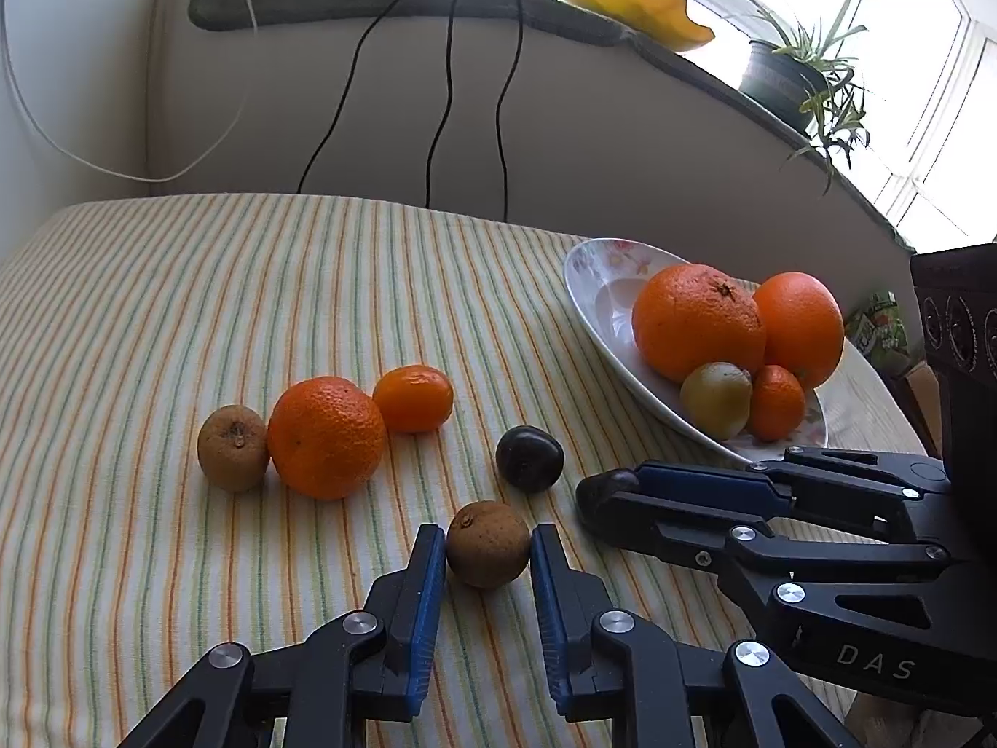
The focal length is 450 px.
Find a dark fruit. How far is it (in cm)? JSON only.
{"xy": [531, 459], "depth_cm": 15.1}
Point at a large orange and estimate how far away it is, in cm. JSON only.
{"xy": [324, 429], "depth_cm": 12.0}
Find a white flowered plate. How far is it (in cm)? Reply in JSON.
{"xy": [607, 272], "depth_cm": 24.7}
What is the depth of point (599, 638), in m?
0.08
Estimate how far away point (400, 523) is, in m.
0.14
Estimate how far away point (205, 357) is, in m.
0.15
